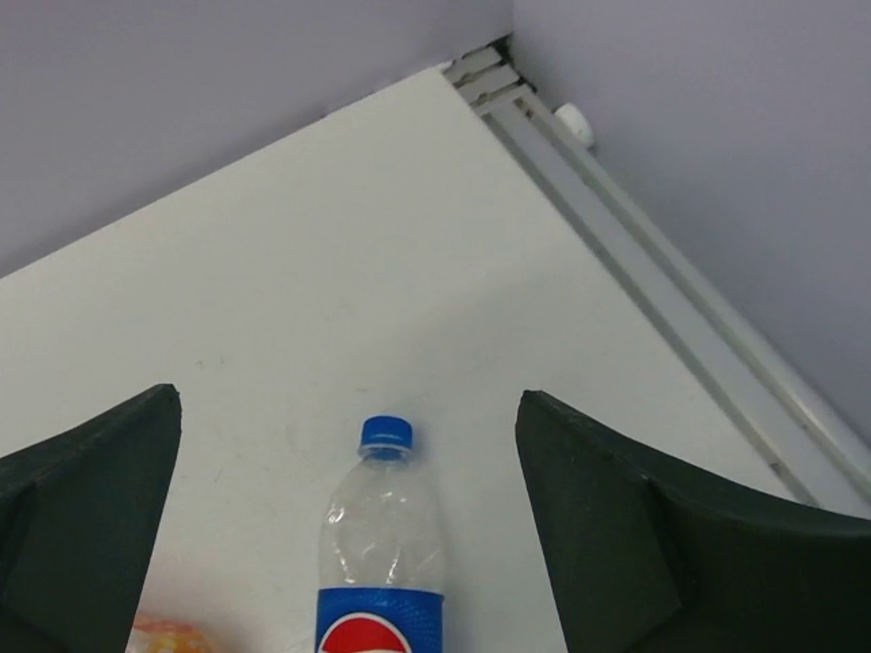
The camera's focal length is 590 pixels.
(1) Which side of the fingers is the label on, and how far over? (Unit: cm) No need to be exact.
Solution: Right 1 cm.
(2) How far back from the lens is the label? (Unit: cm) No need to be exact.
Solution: 28 cm.
